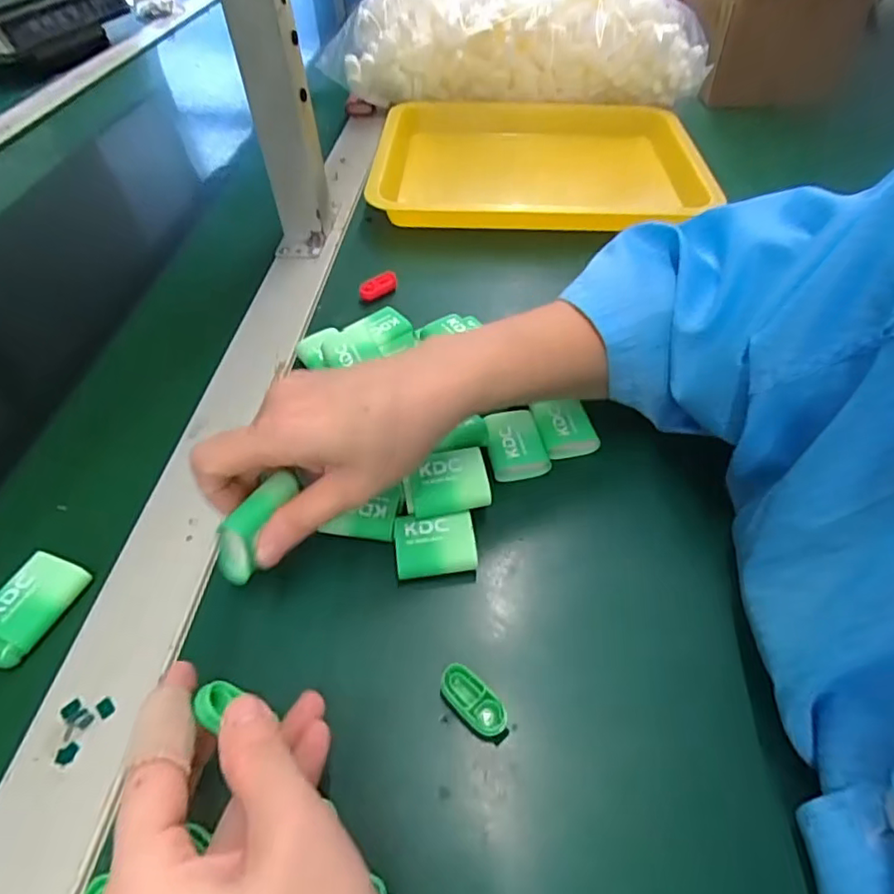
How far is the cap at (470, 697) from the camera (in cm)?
26.1
